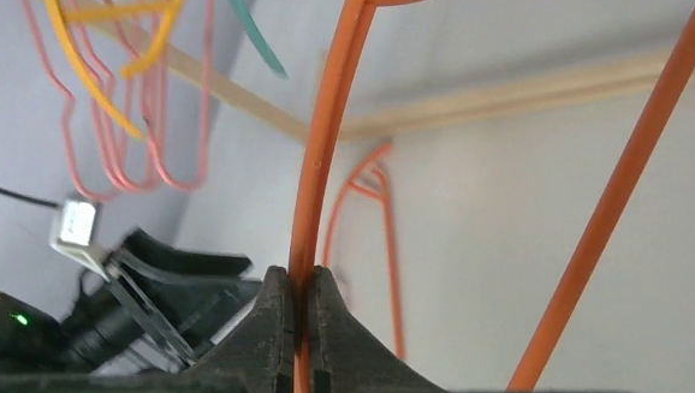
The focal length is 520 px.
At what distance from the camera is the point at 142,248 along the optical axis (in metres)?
0.485

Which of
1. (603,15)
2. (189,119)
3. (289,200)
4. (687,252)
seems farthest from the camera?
(189,119)

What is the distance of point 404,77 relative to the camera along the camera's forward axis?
67.7 cm

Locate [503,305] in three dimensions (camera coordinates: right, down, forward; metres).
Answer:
(0.149, 0.106, 0.507)

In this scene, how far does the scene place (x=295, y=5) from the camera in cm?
87.3

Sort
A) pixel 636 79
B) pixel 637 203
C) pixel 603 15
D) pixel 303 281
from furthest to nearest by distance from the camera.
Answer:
pixel 603 15
pixel 636 79
pixel 637 203
pixel 303 281

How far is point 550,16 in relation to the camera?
1.879 ft

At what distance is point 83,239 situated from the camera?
1.338 ft

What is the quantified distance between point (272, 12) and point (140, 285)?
25.12 inches

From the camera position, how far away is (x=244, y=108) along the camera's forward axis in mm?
623

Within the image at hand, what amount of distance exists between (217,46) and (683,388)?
0.886 meters

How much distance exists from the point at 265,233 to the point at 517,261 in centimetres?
37.1

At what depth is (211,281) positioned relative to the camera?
41.9 centimetres

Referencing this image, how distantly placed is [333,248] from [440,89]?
234 millimetres

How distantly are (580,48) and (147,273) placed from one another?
18.31 inches

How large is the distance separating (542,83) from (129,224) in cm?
70.8

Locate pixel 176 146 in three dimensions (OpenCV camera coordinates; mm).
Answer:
(-321, -94, 951)

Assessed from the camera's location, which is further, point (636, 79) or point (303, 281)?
point (636, 79)

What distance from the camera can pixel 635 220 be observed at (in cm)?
46.1

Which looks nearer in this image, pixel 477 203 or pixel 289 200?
pixel 477 203

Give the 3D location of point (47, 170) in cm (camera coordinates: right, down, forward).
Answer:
(-47.7, -4.2, 78.8)

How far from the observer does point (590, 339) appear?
453 millimetres
